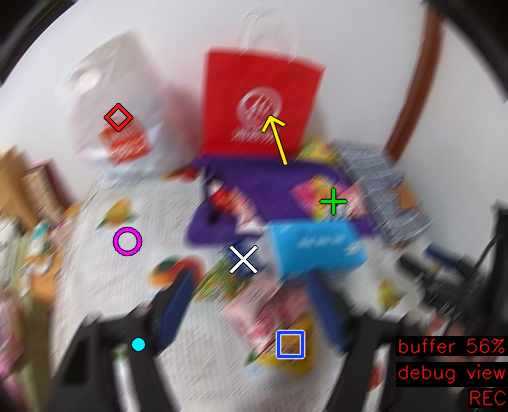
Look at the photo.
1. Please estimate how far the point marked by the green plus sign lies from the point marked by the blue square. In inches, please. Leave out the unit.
10.2
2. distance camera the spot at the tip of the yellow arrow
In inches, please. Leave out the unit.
14.5
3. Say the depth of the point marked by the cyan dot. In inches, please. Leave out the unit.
2.0
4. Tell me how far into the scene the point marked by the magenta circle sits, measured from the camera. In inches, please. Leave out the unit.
11.3
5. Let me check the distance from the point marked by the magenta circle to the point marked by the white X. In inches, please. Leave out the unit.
8.0
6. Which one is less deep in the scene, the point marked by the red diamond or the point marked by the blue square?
point marked by the blue square
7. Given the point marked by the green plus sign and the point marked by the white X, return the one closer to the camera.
point marked by the white X
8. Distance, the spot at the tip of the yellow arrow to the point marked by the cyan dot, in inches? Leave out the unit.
16.6
